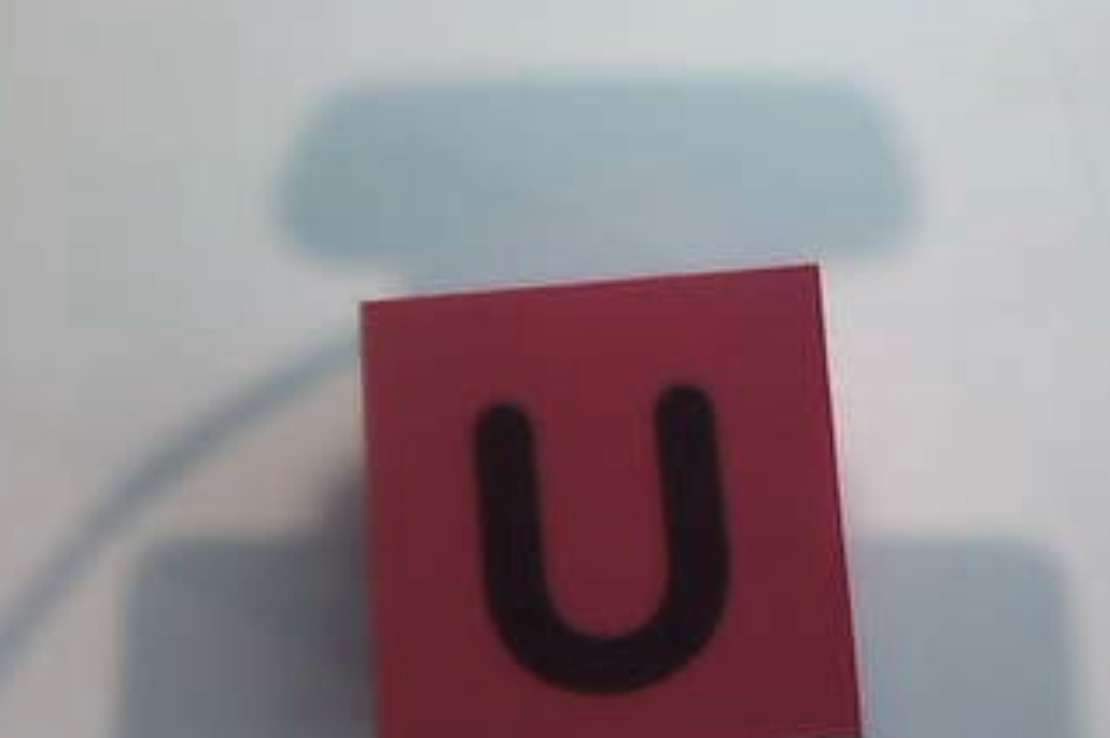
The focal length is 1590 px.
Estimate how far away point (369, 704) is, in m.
0.215
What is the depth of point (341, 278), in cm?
22.6
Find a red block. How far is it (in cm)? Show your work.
Position in the image: (604, 487)
Edge pixels: (370, 541), (833, 499)
Size in the image = sqrt((833 - 370)^2 + (541 - 499)^2) = 465 px
Actual size: about 5.0 cm
Distance from the camera = focal length * actual size / size in the image = 1590 * 5.0 / 465 = 17.1 cm
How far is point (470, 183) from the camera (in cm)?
22.8
